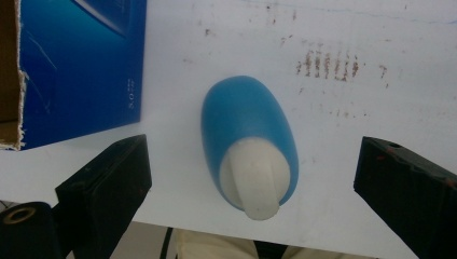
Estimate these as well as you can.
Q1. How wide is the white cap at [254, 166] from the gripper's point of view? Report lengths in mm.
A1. Approximately 31 millimeters.

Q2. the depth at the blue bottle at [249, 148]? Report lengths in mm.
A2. Approximately 106 millimeters.

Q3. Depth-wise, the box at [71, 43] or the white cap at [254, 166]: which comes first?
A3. The white cap.

